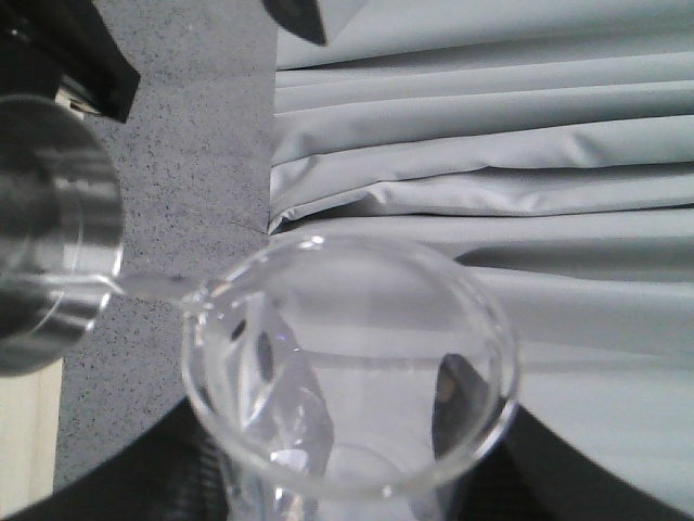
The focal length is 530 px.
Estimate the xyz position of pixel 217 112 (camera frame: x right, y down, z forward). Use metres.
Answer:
(-0.129, -0.132, 0.514)

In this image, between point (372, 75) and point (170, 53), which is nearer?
point (170, 53)

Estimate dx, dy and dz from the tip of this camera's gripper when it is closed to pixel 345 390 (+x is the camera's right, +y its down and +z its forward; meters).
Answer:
(-0.002, -0.006, -0.020)

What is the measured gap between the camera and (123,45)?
37.6 cm

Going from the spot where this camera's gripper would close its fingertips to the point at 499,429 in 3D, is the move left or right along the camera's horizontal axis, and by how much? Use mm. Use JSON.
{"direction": "right", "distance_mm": 23}

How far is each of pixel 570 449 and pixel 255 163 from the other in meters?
0.558

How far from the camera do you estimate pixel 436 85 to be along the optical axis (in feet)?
1.975

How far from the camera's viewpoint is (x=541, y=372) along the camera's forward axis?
601 mm

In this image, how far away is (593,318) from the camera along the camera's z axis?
56.1 cm

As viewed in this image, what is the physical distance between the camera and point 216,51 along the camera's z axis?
0.509m

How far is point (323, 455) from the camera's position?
0.288 ft

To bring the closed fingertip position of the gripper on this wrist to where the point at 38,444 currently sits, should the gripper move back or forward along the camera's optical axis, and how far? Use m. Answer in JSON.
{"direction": "forward", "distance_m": 0.166}

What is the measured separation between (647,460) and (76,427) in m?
0.529

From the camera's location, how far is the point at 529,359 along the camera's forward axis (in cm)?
60.1

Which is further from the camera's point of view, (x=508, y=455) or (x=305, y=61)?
(x=305, y=61)

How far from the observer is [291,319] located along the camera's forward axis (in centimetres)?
11.0

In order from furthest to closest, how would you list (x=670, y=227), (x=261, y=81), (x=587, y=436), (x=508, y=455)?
1. (x=261, y=81)
2. (x=587, y=436)
3. (x=670, y=227)
4. (x=508, y=455)

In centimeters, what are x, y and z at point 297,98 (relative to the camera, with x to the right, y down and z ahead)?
(-6.5, -18.4, 65.0)

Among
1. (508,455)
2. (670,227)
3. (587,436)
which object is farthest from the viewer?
(587,436)

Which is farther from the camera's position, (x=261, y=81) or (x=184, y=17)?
(x=261, y=81)

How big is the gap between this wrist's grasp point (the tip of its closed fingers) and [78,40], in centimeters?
12.0

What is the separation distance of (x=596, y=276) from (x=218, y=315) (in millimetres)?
557

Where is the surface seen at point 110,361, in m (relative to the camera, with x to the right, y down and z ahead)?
(-0.166, 0.078, 0.369)

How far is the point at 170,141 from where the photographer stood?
1.430 feet

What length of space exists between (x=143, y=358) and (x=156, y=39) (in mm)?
246

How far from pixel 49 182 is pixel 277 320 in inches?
2.09

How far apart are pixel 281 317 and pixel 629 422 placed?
1.898 ft
